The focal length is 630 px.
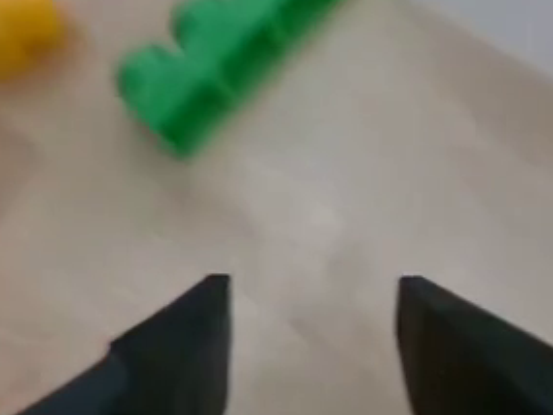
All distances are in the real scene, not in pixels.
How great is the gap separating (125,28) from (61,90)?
0.127 ft

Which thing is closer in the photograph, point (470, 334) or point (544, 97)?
point (470, 334)

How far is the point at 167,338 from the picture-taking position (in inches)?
3.03

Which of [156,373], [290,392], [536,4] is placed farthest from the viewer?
[536,4]

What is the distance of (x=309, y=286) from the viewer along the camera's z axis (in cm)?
24.0

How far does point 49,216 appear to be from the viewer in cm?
25.3

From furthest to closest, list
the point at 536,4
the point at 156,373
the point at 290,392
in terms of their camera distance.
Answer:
the point at 536,4
the point at 290,392
the point at 156,373

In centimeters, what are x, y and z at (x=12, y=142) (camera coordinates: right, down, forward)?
(-11.2, -2.8, 26.2)

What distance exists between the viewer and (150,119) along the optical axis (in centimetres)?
22.8

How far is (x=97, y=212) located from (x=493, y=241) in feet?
0.509

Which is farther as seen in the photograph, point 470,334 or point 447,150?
point 447,150

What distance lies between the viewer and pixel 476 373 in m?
0.076

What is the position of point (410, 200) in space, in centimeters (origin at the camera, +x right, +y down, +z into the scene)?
(5.1, -0.3, 24.4)

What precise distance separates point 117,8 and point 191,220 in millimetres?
103

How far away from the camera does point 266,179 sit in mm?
250

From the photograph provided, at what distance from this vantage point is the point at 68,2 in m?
0.275

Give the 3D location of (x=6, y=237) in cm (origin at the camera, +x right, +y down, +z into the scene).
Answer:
(-11.0, 1.2, 25.3)

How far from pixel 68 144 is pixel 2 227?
4.3 cm

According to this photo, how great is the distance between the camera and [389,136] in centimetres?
25.0

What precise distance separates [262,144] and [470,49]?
93 mm

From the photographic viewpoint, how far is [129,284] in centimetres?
24.5

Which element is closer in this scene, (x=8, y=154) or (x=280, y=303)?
(x=280, y=303)

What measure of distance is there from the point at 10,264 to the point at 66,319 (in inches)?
1.31
